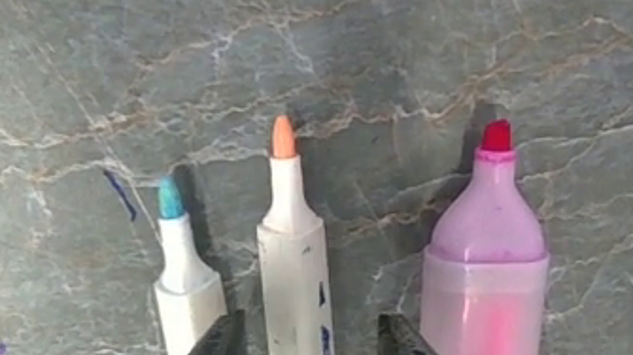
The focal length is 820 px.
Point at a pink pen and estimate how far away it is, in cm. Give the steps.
Pixel: (484, 259)
Edges: (423, 261), (547, 275)
Size in pixels = sqrt((547 - 423)^2 + (275 - 261)^2) = 125 px
Real size: about 2.3 cm
Depth = focal length * real size / size in pixels = 820 * 2.3 / 125 = 15.1 cm
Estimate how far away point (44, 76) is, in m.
0.15
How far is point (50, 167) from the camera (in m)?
0.15
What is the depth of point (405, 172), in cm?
15.7
